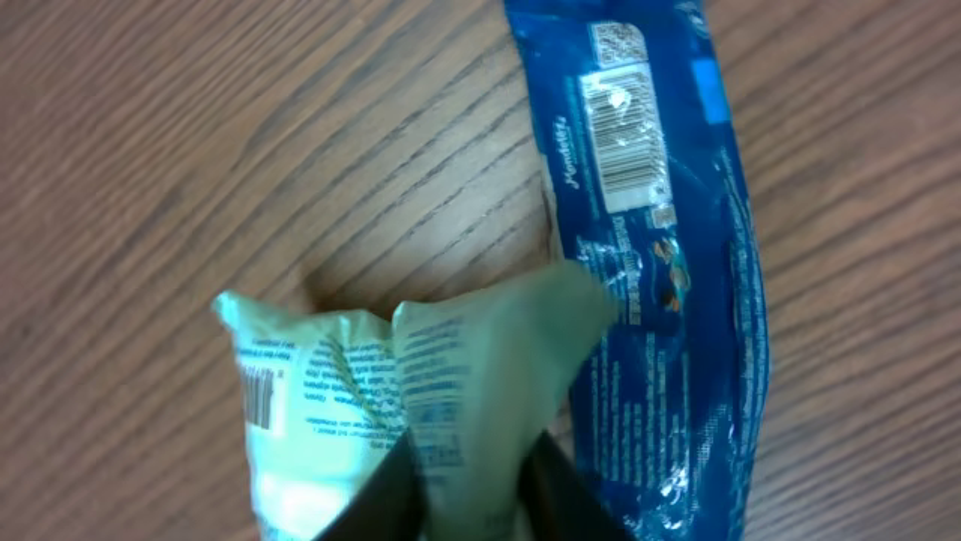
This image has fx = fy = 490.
Prompt: How far ahead of your fingertips is the blue wrapper, counting only the way the gripper faces?
1: 6.6 cm
2: 4.0 cm
Response: 1

Prompt: The blue wrapper, relative to the gripper: left side or right side?
1: right
2: left
Response: 1

Prompt: camera view, up or down, to get the fingers pointed at the blue wrapper
1: down
2: up
Response: 2

